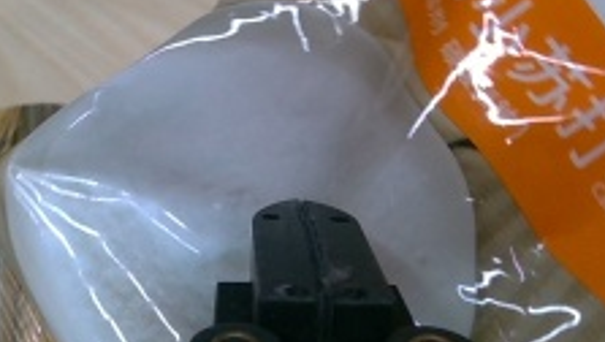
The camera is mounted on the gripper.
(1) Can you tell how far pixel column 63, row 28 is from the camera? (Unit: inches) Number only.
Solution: 6.4
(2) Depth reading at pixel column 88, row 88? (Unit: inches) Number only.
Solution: 6.0
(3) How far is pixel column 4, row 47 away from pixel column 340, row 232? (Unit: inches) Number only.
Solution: 4.6
